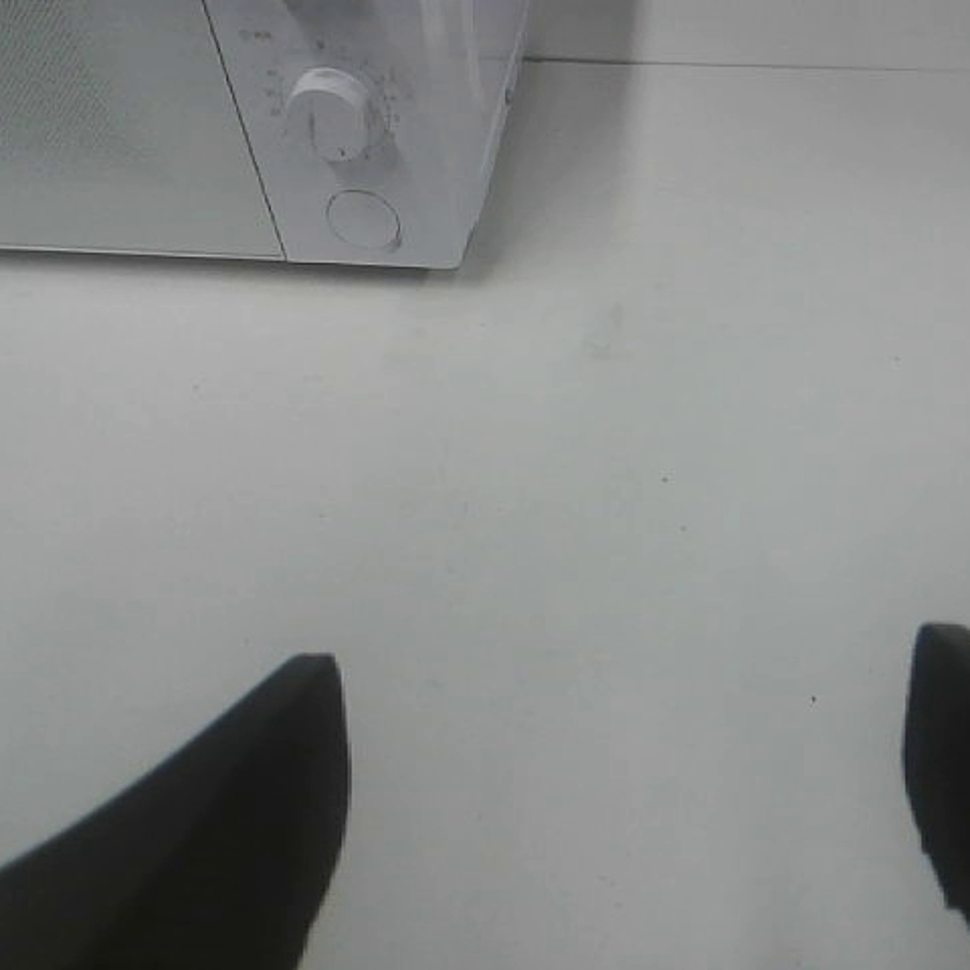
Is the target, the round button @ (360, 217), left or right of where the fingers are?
Left
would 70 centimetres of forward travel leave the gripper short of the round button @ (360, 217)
No
